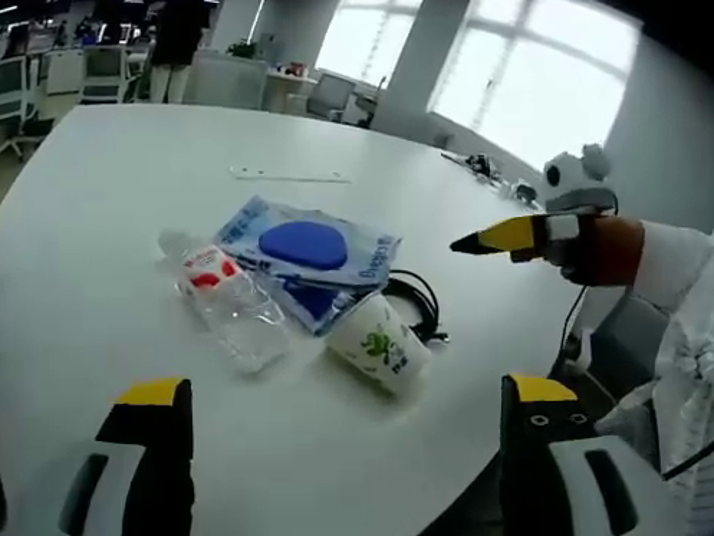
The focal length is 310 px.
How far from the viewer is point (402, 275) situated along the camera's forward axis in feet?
1.49

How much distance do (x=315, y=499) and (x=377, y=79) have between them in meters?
3.89

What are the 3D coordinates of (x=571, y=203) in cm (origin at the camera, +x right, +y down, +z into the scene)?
(22.4, -6.3, 25.3)

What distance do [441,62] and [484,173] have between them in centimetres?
171.0

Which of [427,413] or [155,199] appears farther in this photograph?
[155,199]

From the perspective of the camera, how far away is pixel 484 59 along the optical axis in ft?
7.08

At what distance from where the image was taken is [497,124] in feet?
7.41

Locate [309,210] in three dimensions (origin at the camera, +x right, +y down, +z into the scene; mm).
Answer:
(-65, -79, 410)

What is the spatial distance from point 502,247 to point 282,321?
0.638 feet

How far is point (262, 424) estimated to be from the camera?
0.688ft

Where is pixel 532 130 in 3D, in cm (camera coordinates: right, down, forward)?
(148.3, -112.1, 203.5)

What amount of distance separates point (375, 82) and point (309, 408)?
3802 mm

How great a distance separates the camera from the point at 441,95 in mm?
2600

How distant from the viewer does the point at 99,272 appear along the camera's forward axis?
240 mm

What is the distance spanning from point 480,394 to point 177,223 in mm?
440

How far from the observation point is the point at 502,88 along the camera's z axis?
2.13 meters

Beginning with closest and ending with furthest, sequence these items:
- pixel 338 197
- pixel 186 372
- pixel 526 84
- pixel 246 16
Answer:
pixel 186 372
pixel 338 197
pixel 526 84
pixel 246 16

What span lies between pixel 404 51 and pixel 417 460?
365.5cm

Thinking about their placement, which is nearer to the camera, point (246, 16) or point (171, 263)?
point (171, 263)

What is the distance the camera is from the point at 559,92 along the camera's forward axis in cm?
175.5

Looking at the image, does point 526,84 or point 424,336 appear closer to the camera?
point 424,336

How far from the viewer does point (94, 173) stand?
35.4cm

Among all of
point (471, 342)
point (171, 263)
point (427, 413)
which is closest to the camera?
point (427, 413)
